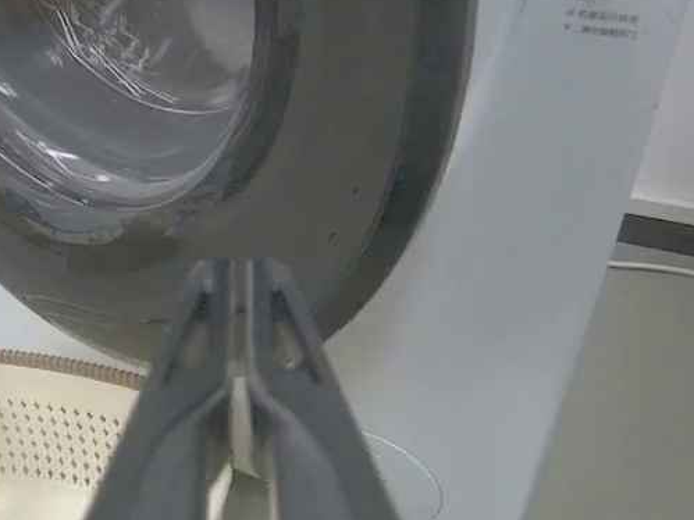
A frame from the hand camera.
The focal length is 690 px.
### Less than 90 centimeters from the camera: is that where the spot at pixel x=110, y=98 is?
yes

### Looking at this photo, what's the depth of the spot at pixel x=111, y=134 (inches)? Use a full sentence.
Along the camera's viewing axis, the spot at pixel x=111, y=134 is 17.7 inches out.

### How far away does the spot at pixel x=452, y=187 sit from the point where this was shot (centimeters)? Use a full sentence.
In this image, the depth of the spot at pixel x=452, y=187 is roughly 37.0 centimeters.

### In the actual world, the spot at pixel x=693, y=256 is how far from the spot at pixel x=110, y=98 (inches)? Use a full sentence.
The spot at pixel x=110, y=98 lies at a distance from the spot at pixel x=693, y=256 of about 29.9 inches.

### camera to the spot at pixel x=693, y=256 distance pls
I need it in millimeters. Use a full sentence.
The spot at pixel x=693, y=256 is at a depth of 924 millimeters.

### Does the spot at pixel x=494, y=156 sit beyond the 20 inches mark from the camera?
no

